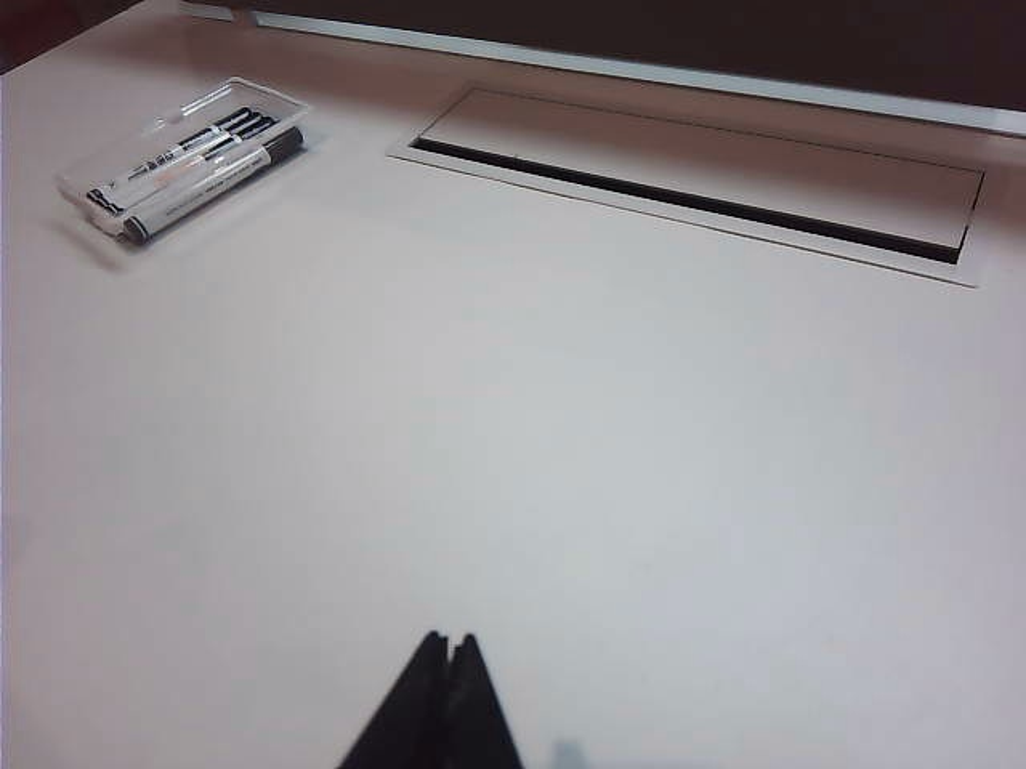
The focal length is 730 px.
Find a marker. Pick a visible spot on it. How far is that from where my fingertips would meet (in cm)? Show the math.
Where the fingertips would meet: pixel (454, 665), depth ≈ 9.6 cm
Marker: pixel (157, 215), depth ≈ 50.0 cm
Forward = object depth − fingertip depth = 50.0 − 9.6 = 40.4 cm
Right of the fingertips ≈ -24.0 cm
Down from the fingertips ≈ -15.1 cm
Total distance = √(forward² + right² + down²) = √(40.4² + (-24.0)² + (-15.1)²) = 49.4 cm
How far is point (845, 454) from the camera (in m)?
0.326
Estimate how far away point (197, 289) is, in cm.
46.4
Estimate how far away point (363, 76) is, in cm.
64.5
